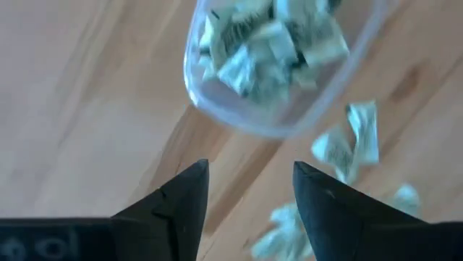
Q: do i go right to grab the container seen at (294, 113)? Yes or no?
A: yes
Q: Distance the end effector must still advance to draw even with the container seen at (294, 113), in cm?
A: approx. 9.8 cm
